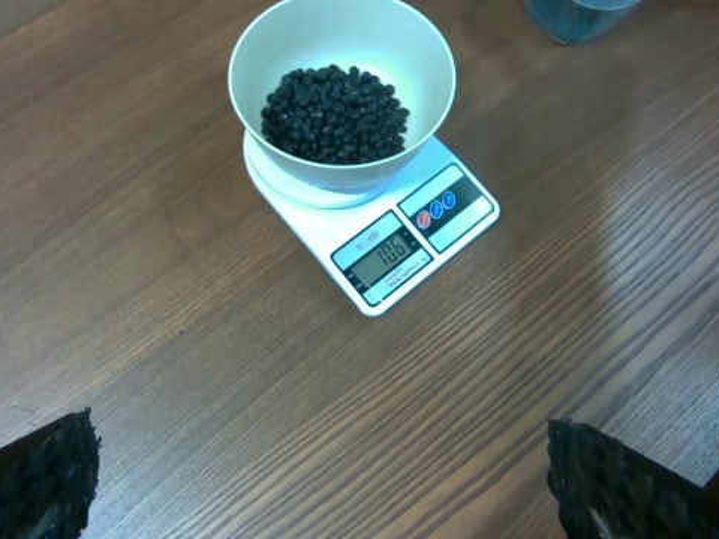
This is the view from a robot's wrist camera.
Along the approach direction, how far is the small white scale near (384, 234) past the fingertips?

About 30.2 centimetres.

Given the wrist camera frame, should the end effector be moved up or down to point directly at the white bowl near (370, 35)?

Up.

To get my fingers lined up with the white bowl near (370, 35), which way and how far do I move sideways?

Right 3.1 centimetres.

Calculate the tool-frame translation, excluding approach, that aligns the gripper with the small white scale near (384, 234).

Right 4.1 centimetres / down 7.7 centimetres.

